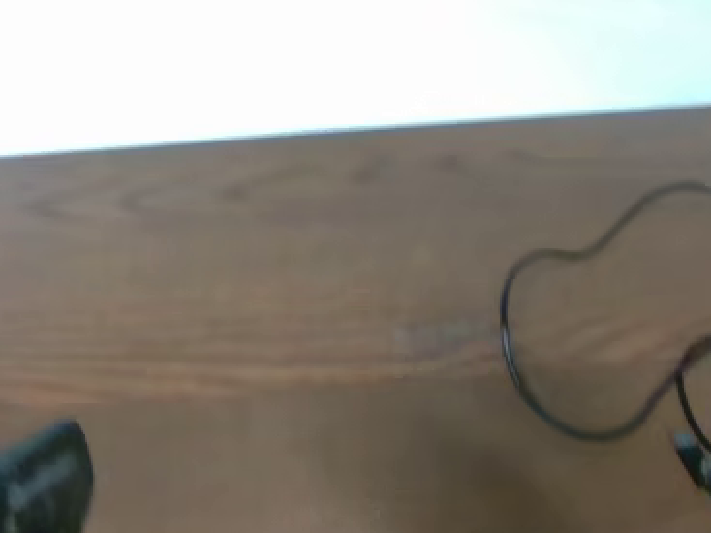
Compare the depth of the spot at (70, 400) and the spot at (580, 181); which is closer to the camera? Reply in plain English. The spot at (70, 400) is the nearer one.
I need the actual distance from the spot at (250, 256) to the spot at (144, 132), not the on-screen one. Reply in plain English. They're about 24.5 centimeters apart.
Estimate how far from the lens the spot at (109, 179) is. Reply in plain English. Maybe 68.1 centimeters.
Find the depth of the spot at (144, 132). Reply in plain English. It's roughly 71.8 centimeters from the lens.
Estimate how far from the lens the spot at (0, 409) is. Reply in plain English. The spot at (0, 409) sits about 47.8 centimeters away.
Measure the straight-line distance from the spot at (109, 179) to the spot at (0, 409). Reply in plain English. Best guess: 28.4 centimeters.
Depth reading at the spot at (338, 394)? Reply in plain English. Estimated at 46.3 centimeters.
